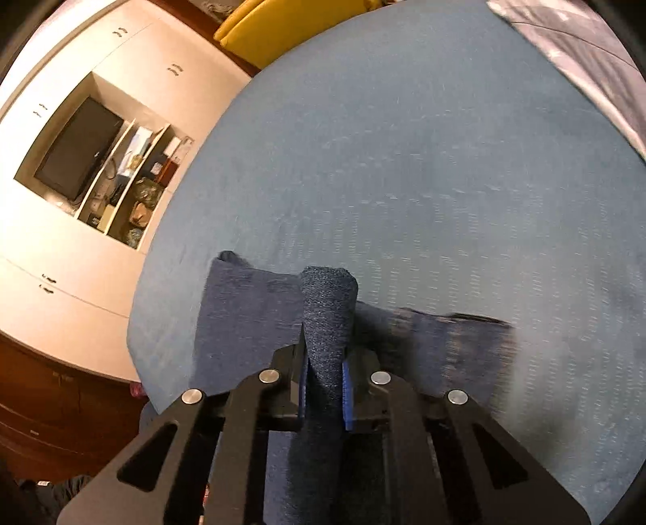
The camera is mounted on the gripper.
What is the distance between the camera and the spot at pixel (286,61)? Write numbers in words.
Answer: Ninety-four centimetres
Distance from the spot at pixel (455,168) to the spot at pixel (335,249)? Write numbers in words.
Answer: Sixteen centimetres
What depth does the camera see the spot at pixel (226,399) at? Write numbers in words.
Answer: Seven centimetres
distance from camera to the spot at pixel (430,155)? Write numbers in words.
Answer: Twenty-five centimetres
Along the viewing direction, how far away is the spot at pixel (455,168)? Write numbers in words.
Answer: Twenty-three centimetres
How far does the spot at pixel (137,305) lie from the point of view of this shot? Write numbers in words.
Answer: Seventy-two centimetres
